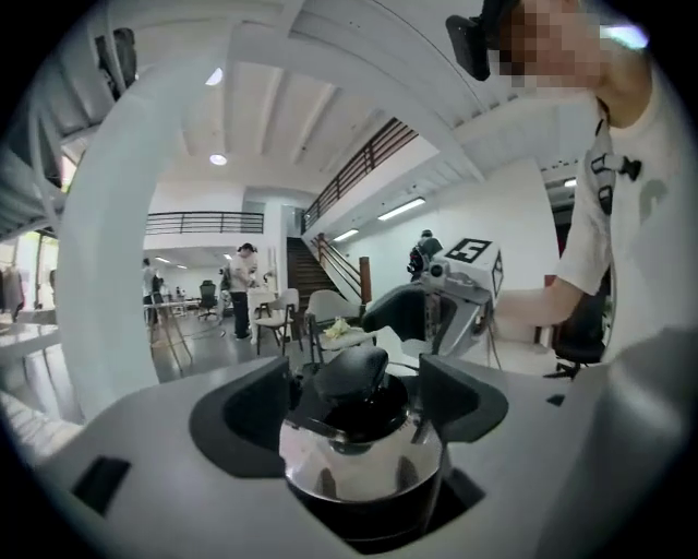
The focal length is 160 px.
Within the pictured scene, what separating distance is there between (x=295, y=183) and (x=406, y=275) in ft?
17.137

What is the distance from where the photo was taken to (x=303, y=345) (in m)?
2.107

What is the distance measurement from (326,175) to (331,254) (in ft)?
13.948

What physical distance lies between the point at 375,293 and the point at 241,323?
3.338 metres

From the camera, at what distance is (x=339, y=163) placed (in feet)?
18.956

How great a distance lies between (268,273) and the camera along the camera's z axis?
235.3cm

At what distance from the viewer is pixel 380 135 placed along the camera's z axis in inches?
101.21

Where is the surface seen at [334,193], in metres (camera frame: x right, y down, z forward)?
(-0.492, -2.219, 4.046)

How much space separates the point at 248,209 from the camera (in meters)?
4.966

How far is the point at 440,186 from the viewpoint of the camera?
9.075 ft

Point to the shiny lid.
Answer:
(359, 464)

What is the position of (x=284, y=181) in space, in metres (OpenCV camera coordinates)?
(-2.544, -3.561, 5.329)

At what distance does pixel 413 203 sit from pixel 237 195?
221.16 inches

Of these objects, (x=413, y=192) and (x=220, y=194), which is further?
(x=220, y=194)

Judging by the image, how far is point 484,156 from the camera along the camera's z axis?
1.743 meters

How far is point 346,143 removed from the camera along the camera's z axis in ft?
15.950

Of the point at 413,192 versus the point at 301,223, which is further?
the point at 301,223

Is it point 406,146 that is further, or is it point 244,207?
point 244,207
